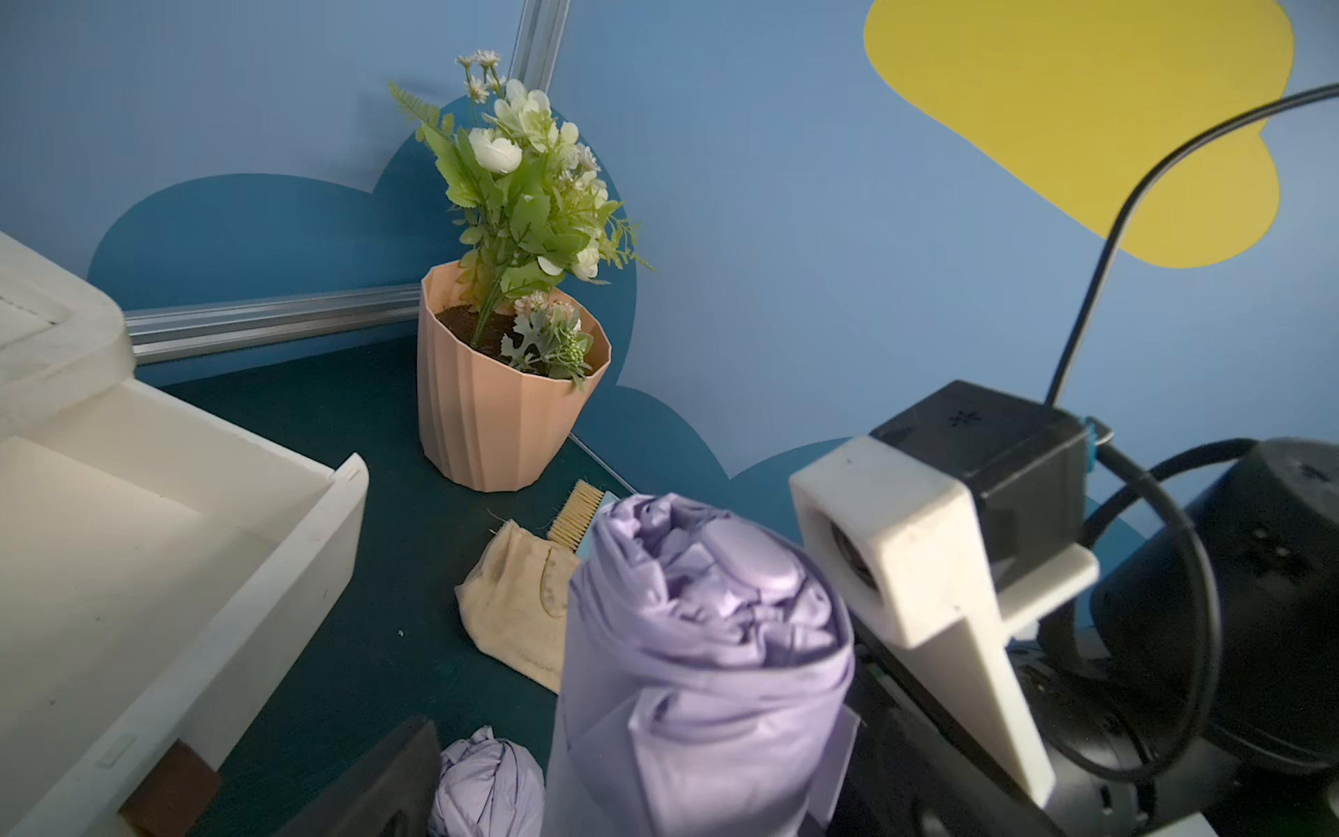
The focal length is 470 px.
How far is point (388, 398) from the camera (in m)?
0.560
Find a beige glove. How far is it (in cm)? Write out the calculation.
Location: (519, 602)
Edges: (497, 659), (555, 543)
Apparent size = √((555 - 497)² + (659 - 543)²) = 130 px
Real size ≈ 12.5 cm
Distance from the camera = focal length · real size / apparent size = 470 · 12.5 / 130 = 45.2 cm
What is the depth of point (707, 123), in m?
0.503
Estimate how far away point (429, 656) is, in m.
0.401
